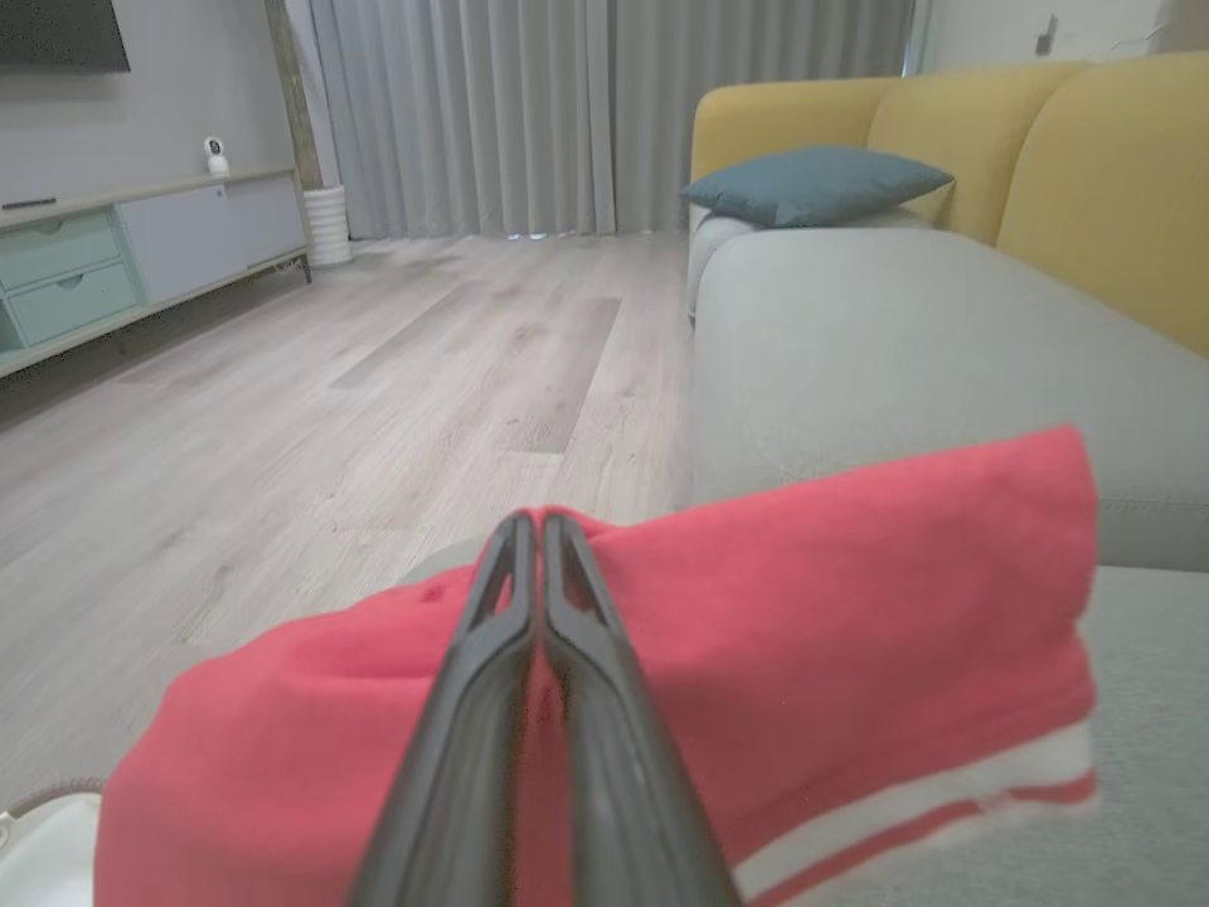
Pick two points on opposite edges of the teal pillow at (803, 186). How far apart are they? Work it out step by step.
Actual size ≈ 64.8 cm
Edge pixels: (683, 191), (951, 181)
Size in pixels = sqrt((951 - 683)^2 + (191 - 181)^2) = 268 px
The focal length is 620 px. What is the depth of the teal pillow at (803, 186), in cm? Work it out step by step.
Distance from the camera = focal length * actual size / size in pixels = 620 * 64.8 / 268 = 149.9 cm
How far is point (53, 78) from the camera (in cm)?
197.6
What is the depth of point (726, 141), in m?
2.429
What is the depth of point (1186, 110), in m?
0.786
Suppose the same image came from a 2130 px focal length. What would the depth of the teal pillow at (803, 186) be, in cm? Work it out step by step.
Distance from the camera = focal length * actual size / size in pixels = 2130 * 64.8 / 268 = 515.0 cm
